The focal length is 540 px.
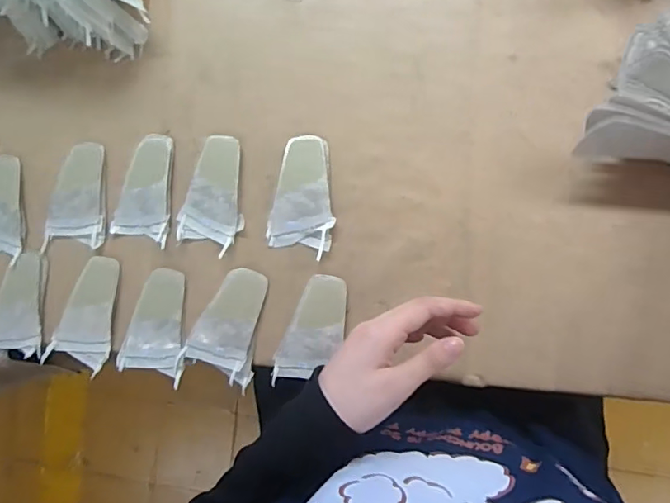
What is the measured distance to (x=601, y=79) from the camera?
17.92 inches

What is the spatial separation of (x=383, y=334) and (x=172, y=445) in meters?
1.035

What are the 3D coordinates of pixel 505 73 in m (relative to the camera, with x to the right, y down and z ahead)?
(0.147, -0.153, 0.473)

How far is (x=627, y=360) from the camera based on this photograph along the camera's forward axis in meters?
0.441

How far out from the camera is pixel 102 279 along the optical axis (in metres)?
0.507

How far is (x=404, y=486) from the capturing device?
0.332m

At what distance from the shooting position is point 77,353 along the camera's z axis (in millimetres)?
508

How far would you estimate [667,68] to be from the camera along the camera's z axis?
424mm

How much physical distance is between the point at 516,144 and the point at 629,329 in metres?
0.179

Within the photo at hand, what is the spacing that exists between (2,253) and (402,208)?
1.286 feet

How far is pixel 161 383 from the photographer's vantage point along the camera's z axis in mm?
1187

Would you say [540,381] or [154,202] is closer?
[540,381]

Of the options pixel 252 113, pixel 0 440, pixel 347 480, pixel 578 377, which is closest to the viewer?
pixel 347 480

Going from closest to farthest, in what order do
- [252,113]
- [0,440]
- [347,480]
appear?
[347,480] < [252,113] < [0,440]

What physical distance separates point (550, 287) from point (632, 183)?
4.17 inches

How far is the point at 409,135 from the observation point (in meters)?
0.478

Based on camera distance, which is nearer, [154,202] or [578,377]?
[578,377]

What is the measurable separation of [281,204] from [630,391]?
33.2cm

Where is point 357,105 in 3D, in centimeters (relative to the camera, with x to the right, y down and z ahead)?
(2.0, -12.9, 48.0)

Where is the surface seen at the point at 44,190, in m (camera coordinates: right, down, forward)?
(-0.284, -0.059, 0.520)

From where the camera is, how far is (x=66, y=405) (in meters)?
1.224

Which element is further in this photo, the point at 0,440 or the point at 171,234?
the point at 0,440

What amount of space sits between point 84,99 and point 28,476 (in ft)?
3.842
